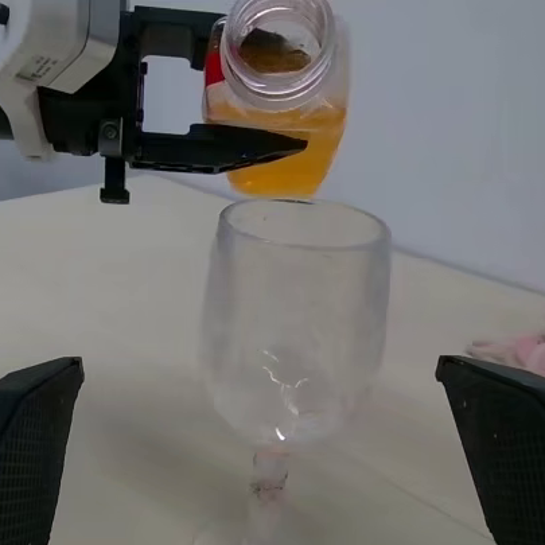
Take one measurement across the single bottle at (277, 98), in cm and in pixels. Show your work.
Real size ≈ 5.2 cm
Endpoints: (205, 98), (346, 98)
Apparent size = 346 − 205 = 141 px
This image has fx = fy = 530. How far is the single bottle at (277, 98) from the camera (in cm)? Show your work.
Depth = focal length × real size ÷ apparent size = 530 × 5.2 ÷ 141 = 19.5 cm
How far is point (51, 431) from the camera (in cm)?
8.5
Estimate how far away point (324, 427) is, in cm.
19.1
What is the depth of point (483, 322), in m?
0.488
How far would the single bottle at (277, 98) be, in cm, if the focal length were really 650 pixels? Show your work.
Depth = focal length × real size ÷ apparent size = 650 × 5.2 ÷ 141 = 24.0 cm
